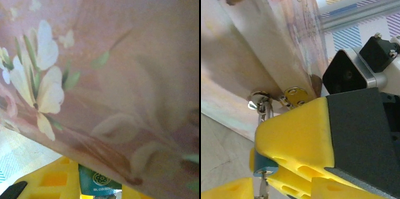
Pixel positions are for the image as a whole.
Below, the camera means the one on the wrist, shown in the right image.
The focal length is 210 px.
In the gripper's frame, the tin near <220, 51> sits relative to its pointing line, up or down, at 5.5 centimeters up.
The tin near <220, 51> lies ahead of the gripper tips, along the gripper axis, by 2.8 centimeters.
